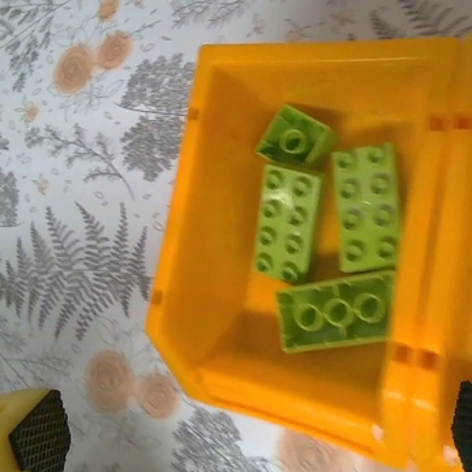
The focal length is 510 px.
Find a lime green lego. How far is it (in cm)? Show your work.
Position in the image: (344, 312)
Edges: (333, 280), (344, 345)
Size in the image = √((344 - 333)² + (345 - 280)²) = 66 px
Real size ≈ 3.2 cm
Distance from the camera = focal length × real size / size in the image = 510 × 3.2 / 66 = 24.7 cm
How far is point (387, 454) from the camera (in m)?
0.218
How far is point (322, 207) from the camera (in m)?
0.287
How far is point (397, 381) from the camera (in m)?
0.185
